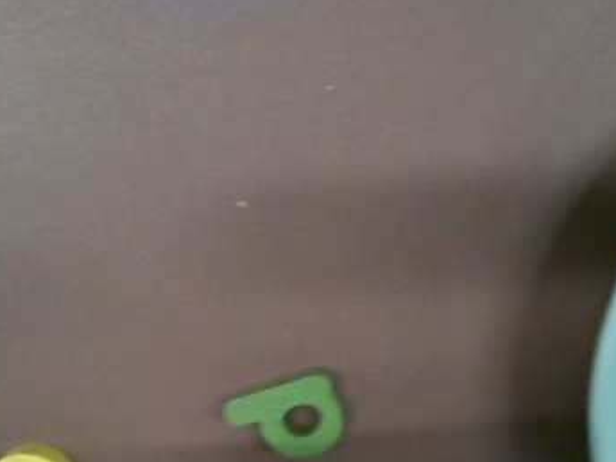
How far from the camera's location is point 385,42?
192 millimetres

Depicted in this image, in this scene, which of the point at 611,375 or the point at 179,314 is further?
the point at 179,314

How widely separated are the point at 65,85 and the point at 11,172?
29 mm

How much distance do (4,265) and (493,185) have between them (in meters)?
0.142

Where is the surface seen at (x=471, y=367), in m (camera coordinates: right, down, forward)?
(0.049, 0.041, 0.204)

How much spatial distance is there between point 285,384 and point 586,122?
11.1 cm

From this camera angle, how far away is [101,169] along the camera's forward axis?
0.197 m

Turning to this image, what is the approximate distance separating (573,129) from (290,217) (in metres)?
0.081

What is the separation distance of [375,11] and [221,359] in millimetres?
106

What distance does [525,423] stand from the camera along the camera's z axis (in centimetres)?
20.6

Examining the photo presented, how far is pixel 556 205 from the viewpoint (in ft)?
0.648

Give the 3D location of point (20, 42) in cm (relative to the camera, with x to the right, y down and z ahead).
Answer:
(-7.8, -5.1, 19.2)

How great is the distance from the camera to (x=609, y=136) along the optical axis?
0.640ft

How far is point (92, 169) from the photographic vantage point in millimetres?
197

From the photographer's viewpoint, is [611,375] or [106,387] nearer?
[611,375]

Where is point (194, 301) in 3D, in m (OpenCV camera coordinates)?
(-0.033, 0.021, 0.201)

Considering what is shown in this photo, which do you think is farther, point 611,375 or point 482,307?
point 482,307

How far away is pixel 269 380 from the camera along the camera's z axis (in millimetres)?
204

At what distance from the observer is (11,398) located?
20.5 cm

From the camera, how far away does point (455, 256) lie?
0.200 m
